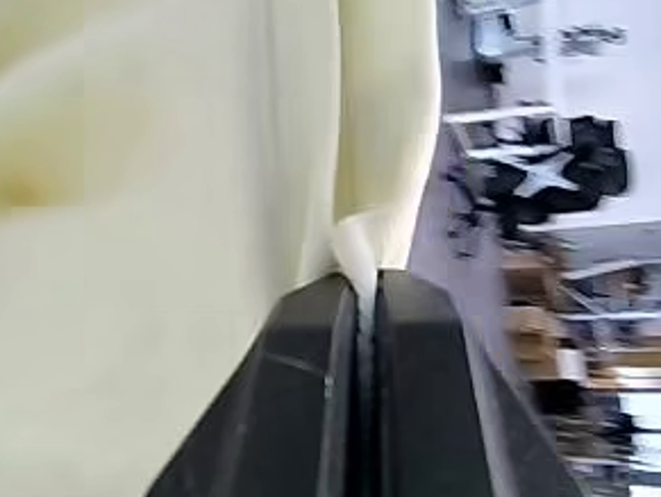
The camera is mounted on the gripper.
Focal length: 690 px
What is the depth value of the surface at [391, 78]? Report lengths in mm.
103 mm
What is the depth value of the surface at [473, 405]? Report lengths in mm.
64 mm
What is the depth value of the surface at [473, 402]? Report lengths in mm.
65 mm
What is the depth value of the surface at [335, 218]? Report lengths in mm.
95 mm
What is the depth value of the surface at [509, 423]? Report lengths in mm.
64 mm
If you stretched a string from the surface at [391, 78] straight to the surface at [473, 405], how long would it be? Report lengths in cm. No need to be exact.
6 cm
